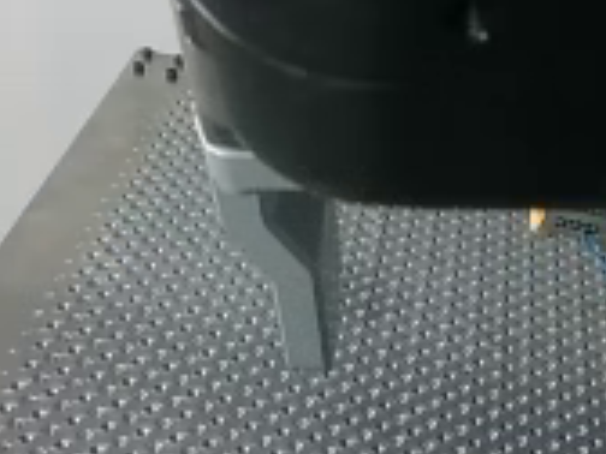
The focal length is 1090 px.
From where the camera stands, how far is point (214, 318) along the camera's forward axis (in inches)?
29.85

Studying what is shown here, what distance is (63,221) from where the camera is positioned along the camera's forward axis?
831mm

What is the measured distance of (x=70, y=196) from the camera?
0.859 meters

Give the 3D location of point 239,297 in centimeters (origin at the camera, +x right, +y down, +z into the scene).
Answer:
(-4.4, 5.0, 78.1)

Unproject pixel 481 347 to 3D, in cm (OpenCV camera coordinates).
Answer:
(12.5, 8.5, 76.0)

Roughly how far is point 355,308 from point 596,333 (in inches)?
7.09

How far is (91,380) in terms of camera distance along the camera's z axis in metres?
0.698

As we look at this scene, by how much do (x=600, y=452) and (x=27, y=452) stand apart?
1.144 feet

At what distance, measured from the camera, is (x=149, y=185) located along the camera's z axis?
0.883 meters

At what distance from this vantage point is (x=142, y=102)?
99.0 cm

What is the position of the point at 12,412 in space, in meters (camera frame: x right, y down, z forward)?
(-0.169, 0.110, 0.668)

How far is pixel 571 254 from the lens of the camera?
0.871 metres

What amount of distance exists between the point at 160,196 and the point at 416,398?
0.279 metres

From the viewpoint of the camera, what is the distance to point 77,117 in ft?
5.548

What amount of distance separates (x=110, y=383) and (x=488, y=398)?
0.243m

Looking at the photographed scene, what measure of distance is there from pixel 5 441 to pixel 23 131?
1131mm

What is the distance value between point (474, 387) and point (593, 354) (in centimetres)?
10.4

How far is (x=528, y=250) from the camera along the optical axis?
0.870m
